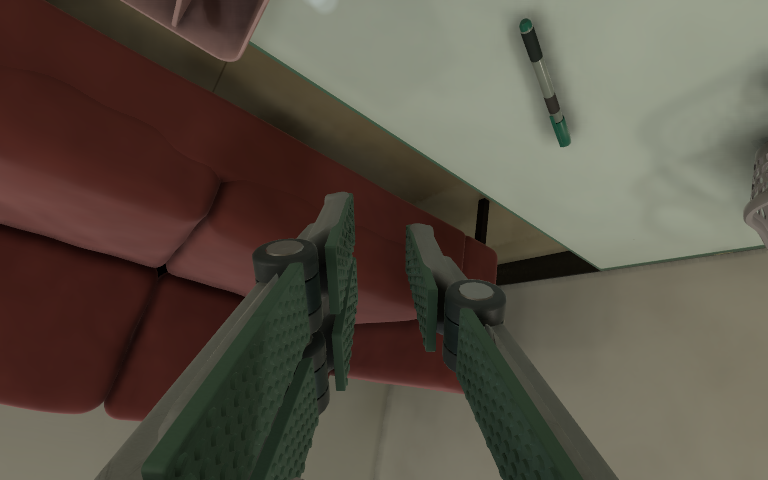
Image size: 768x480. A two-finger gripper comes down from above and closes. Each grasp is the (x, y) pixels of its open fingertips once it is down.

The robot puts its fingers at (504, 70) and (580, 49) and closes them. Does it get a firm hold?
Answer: Yes

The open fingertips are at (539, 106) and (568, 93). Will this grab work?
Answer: Yes

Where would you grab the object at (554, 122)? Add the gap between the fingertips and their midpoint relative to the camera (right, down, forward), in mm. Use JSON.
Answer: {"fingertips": [[529, 90], [568, 79]], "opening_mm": 31, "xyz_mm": [139, -131, 322]}

